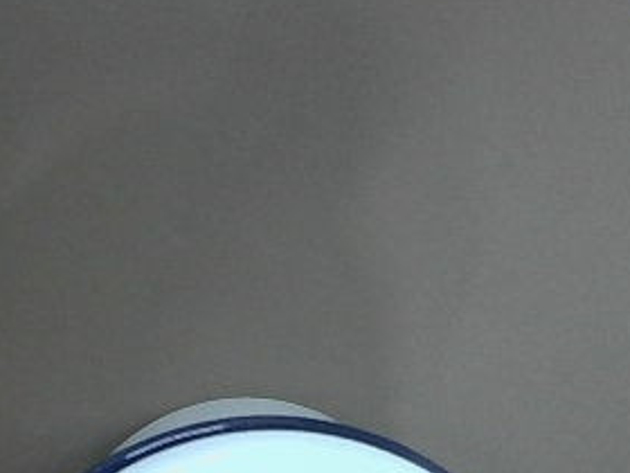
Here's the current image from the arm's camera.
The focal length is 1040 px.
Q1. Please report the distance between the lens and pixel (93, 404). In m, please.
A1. Approx. 0.271 m

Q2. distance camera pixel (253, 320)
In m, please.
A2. Approx. 0.277 m

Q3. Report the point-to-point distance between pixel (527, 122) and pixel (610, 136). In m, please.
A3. Approx. 0.023 m

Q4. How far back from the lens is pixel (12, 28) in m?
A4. Approx. 0.274 m

